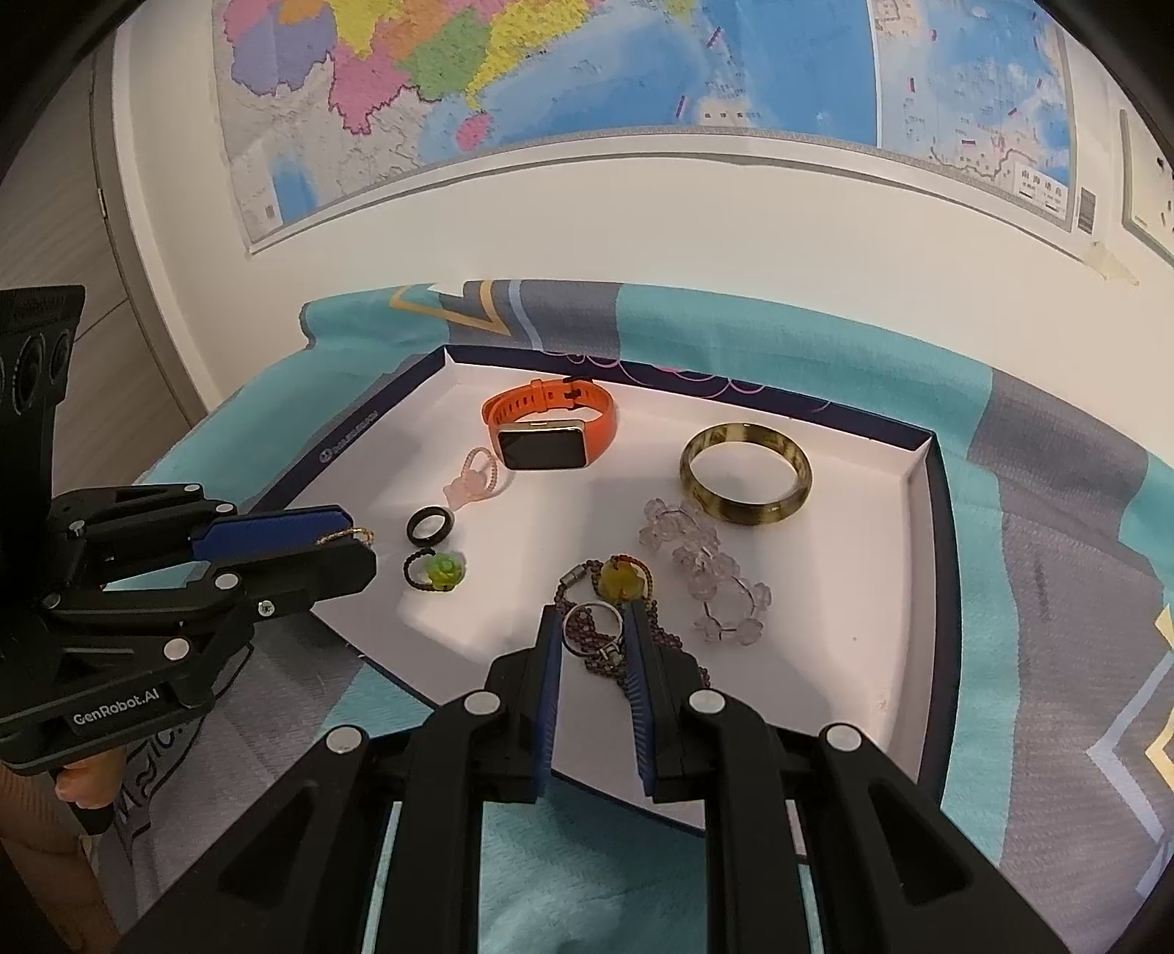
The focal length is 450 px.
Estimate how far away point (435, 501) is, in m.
0.214
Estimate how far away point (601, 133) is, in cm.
21.7
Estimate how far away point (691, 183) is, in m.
0.220
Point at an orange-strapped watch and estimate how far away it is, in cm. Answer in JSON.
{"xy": [536, 445], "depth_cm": 20.9}
